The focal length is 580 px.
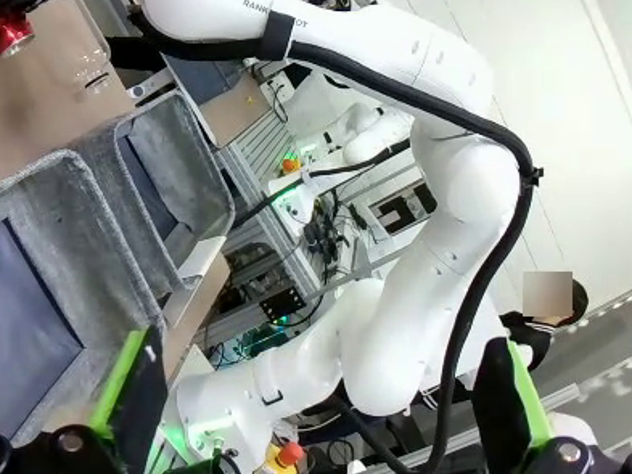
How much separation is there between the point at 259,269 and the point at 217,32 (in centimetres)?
163.3

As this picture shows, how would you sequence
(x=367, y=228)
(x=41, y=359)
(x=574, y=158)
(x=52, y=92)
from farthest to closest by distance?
(x=574, y=158) → (x=367, y=228) → (x=52, y=92) → (x=41, y=359)

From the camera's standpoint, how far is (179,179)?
90.7cm

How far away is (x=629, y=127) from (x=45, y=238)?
10.076 feet

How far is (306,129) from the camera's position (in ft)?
9.241

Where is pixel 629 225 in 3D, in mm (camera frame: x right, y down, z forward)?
(1824, -46, 3064)

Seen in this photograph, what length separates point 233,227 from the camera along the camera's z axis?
2030mm

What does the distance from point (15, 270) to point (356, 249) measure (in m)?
1.893

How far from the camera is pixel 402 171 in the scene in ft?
8.389

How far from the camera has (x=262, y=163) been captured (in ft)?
7.102

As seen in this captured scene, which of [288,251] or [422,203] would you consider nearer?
[288,251]

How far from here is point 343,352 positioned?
34.04 inches

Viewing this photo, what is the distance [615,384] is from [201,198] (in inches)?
110.46

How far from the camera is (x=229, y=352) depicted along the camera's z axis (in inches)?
87.31

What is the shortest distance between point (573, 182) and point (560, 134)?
0.947 ft

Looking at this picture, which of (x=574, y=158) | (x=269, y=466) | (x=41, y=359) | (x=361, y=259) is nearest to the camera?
(x=41, y=359)

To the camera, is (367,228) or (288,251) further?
(367,228)

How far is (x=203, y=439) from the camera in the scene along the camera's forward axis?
90.3 centimetres

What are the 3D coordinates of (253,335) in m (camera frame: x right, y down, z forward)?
(-0.235, 0.374, 2.188)

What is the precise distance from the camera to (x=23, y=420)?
464 mm

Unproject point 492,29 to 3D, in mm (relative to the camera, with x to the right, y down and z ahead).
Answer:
(901, -1030, 2721)

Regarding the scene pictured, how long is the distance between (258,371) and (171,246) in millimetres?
244

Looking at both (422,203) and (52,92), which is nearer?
(52,92)
